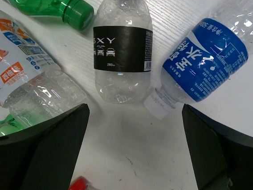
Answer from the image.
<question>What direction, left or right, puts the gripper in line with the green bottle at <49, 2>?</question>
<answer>left</answer>
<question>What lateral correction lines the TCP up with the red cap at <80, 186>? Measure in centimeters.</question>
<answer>left by 8.3 cm</answer>
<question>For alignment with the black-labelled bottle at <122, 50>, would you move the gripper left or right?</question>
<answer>left</answer>
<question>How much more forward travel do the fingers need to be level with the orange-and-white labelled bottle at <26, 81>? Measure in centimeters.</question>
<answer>3.0 cm</answer>
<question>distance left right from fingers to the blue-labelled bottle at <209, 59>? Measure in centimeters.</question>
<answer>right by 6.9 cm</answer>
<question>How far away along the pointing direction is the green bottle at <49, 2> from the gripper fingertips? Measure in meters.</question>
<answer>0.092 m</answer>
